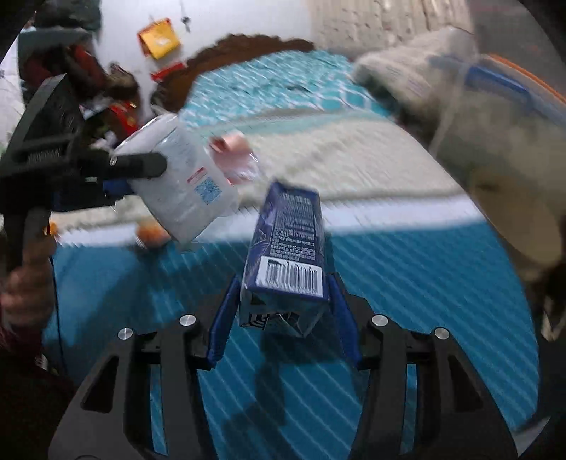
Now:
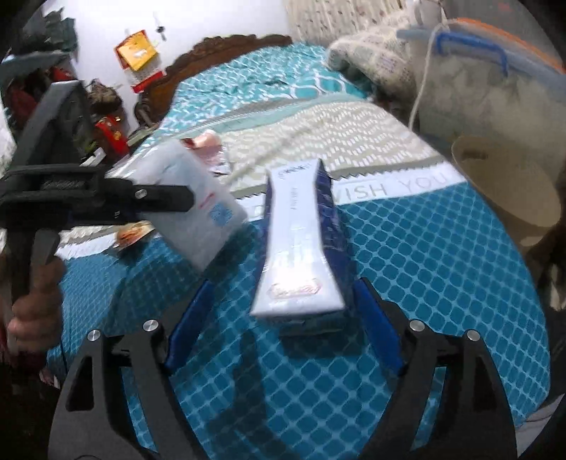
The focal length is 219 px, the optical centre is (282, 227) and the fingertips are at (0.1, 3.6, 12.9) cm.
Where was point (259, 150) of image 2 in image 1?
[289, 160]
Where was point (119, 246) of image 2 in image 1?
[144, 242]
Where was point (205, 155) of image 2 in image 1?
[236, 157]
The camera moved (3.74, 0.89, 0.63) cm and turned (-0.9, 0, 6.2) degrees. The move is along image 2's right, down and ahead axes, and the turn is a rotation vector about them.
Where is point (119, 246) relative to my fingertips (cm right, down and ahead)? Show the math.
Match in image 1: (144, 242)
Lens distortion: too large to triangulate
Depth by eye ≈ 21.2 cm
Right of the camera ≈ -19.9 cm
Down from the camera ≈ 2.3 cm
Offset = (right, down, depth) − fingertips = (-19.9, 2.3, 21.2) − (0.1, 3.6, 12.9) = (-20.0, -1.3, 8.3) cm
Is that point where the fingertips would close? no
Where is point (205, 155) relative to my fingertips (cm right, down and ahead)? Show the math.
Match in image 1: (236, 157)
Lens distortion: too large to triangulate
Depth by eye ≈ 30.9 cm
Right of the camera ≈ -11.9 cm
Down from the camera ≈ -11.0 cm
Offset = (right, down, depth) − fingertips = (-11.9, -11.0, 30.9) − (0.1, 3.6, 12.9) = (-12.0, -14.6, 18.0) cm
Is that point where the fingertips would close? no
